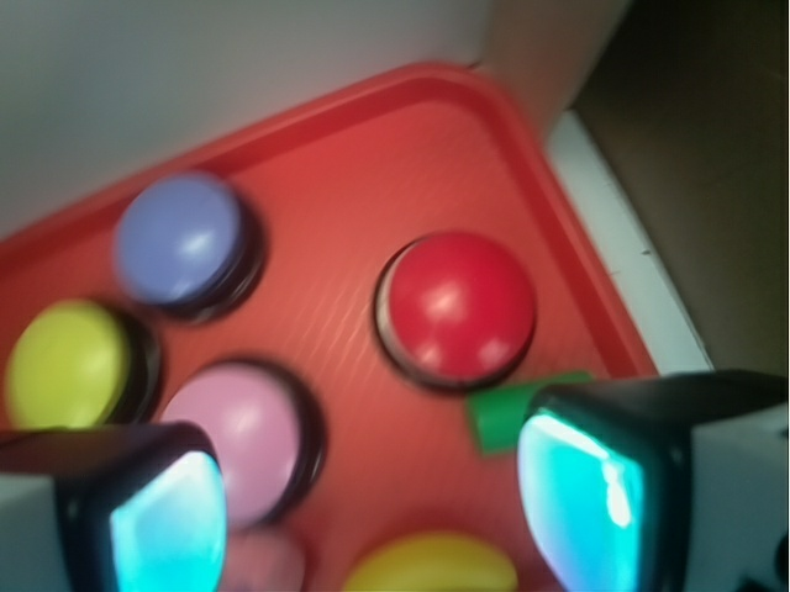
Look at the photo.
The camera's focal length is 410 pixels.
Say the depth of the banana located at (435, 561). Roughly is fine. 7 in
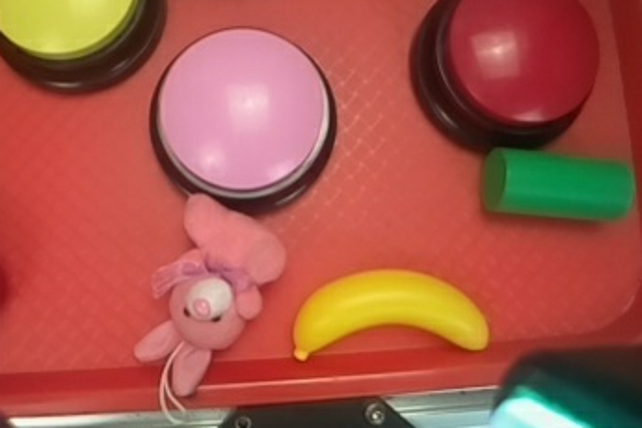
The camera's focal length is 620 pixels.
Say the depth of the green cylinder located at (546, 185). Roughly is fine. 12 in
